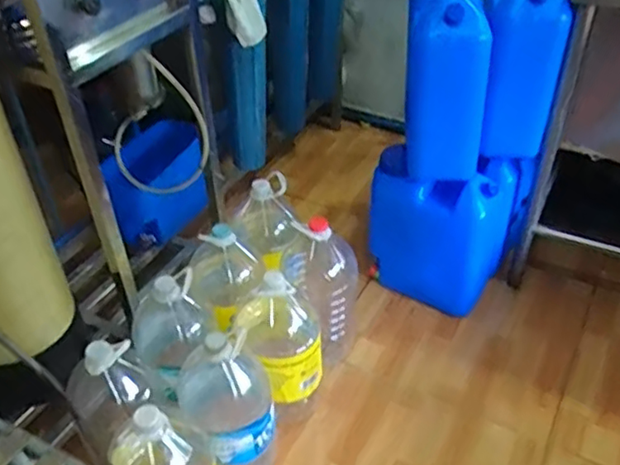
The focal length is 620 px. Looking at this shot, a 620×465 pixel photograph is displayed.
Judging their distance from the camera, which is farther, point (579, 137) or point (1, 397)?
point (579, 137)

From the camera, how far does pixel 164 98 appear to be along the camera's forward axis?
1.705m

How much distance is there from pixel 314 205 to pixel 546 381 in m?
1.093

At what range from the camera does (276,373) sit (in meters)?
1.383

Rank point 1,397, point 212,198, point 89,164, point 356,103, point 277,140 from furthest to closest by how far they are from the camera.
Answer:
point 356,103
point 277,140
point 212,198
point 1,397
point 89,164

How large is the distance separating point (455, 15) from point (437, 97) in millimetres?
213

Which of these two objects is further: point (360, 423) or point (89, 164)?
point (360, 423)

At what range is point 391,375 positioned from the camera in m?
1.694

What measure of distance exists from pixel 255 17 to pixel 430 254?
0.814m

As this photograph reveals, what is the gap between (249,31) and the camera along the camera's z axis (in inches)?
66.65

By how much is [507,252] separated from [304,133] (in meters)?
1.285

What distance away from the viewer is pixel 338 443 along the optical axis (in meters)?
1.521

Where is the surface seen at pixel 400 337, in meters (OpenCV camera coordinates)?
(0.265, 0.309, 1.800)

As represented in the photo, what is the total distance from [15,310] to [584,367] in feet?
4.893

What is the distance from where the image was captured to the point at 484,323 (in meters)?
1.865

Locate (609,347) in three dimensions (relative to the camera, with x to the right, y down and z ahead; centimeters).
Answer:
(87.9, 33.7, 182.0)

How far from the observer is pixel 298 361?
140.6 centimetres

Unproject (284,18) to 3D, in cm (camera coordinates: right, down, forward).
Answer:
(-8.4, -70.3, 209.4)

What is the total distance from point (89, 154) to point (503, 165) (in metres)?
1.108

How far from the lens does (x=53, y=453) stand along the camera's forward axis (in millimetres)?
867

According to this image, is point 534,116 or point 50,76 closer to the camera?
point 50,76

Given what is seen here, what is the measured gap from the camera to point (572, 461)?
150.7 cm

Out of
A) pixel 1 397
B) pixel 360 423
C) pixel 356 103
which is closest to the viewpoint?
pixel 1 397
